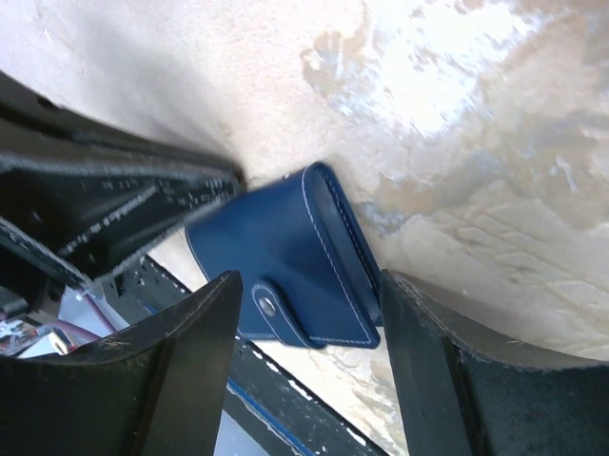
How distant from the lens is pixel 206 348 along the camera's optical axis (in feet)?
0.332

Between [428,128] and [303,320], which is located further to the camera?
[303,320]

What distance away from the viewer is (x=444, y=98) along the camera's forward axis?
0.355ft

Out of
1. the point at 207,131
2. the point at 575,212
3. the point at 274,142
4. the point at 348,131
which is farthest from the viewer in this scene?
the point at 207,131

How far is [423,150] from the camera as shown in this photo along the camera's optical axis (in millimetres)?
119

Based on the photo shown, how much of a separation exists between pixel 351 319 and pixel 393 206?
4.9cm

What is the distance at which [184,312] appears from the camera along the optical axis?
9.8cm

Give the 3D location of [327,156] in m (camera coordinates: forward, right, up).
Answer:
(0.144, 0.006, 0.030)

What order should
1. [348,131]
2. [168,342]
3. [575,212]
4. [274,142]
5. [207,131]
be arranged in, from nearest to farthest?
1. [168,342]
2. [575,212]
3. [348,131]
4. [274,142]
5. [207,131]

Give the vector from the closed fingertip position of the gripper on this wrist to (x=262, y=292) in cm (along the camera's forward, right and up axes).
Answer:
(2.7, -2.2, -1.0)

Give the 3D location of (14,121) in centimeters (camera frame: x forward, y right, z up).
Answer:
(13.7, -11.0, 4.2)

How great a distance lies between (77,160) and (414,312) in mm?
130

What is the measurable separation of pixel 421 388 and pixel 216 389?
5.9cm

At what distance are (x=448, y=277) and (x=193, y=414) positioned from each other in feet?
0.307

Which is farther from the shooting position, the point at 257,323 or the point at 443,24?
the point at 257,323

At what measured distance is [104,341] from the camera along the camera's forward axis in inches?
3.11

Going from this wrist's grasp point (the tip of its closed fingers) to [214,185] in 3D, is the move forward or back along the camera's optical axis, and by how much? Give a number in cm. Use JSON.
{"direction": "forward", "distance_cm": 2.2}

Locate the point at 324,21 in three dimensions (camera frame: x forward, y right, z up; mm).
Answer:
(121, 4, 69)

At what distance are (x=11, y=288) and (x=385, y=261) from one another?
0.147 metres

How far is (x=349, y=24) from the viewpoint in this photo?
11.6cm

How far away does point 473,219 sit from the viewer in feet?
0.390

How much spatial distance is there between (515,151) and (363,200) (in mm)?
55

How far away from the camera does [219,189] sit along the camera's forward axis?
0.173 metres

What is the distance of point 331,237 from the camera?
14.2cm

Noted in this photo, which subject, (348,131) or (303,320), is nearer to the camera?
(348,131)

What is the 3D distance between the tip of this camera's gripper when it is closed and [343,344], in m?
0.036

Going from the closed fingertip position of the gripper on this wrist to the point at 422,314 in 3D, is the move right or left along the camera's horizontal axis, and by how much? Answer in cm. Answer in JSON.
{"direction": "right", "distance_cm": 3.0}
